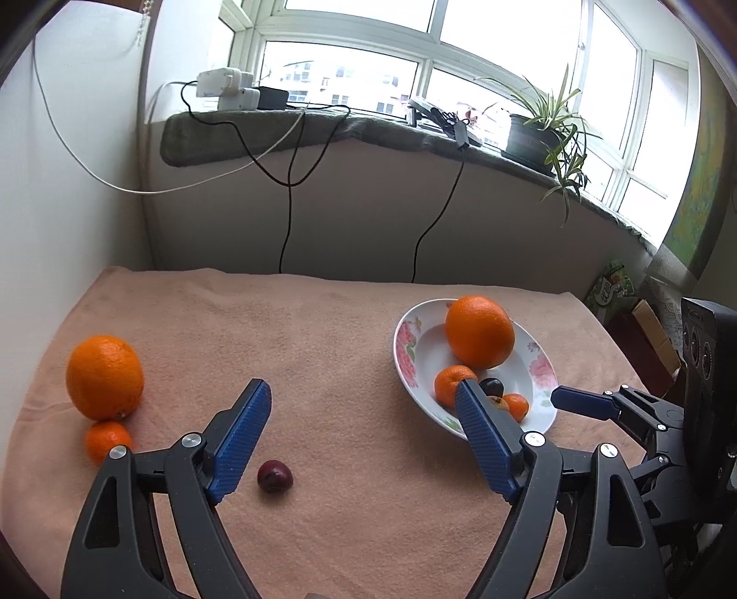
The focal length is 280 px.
Prompt: If I'm looking through this camera, how far away is the surface at (246, 238)? (in inches) Tell me briefly.
Response: I'd say 17.0 in.

Prompt: how far away is the surface at (470, 489) from the camera in this shot
(in inches) Tell me briefly.
Response: That's 6.8 in.

Prompt: For this image, determine the depth of the surface at (226, 214). (in inches) Tell me briefly.
Response: Approximately 15.8 in.

Prompt: Give me the direct distance from the surface at (313, 486) to the surface at (246, 238). (in inches) Tell me briefly.
Response: Best guess: 15.4 in.

Prompt: How far away does the surface at (313, 486) sit from the point where this was shot? (in inches) Tell me briefly.
Response: It's about 6.5 in away.

